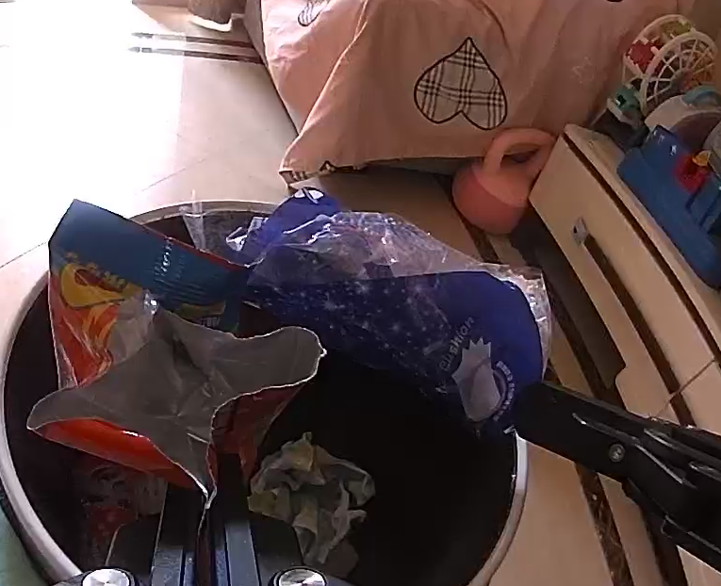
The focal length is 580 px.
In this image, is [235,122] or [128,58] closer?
[235,122]

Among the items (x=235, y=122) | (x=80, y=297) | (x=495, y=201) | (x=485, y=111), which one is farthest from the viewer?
(x=235, y=122)

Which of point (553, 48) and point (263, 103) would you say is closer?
point (553, 48)

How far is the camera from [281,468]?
28.2 cm

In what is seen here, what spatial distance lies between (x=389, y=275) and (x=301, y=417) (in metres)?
0.167

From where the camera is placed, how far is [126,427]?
0.315ft

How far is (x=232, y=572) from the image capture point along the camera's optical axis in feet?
0.271

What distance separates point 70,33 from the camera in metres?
1.540

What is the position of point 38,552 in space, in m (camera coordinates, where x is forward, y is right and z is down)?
(0.134, -0.087, 0.074)

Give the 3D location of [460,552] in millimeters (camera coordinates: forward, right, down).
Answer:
(208, 43, 97)

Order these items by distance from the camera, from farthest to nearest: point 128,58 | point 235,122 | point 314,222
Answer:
point 128,58 → point 235,122 → point 314,222

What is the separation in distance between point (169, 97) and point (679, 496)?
1.472 meters

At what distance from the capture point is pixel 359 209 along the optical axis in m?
1.204

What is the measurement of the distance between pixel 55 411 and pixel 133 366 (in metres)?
0.017

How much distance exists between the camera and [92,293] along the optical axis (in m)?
0.107

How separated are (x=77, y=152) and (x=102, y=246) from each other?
1168 mm

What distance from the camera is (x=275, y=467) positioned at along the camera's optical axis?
0.281 metres

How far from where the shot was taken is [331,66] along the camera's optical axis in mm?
1039

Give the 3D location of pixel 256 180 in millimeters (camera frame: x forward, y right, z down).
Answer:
(1205, -213, -239)

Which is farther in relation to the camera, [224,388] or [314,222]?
[314,222]

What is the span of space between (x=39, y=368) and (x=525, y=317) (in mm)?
170

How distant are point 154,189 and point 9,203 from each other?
0.286 meters

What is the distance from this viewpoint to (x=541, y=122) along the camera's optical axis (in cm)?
117.4
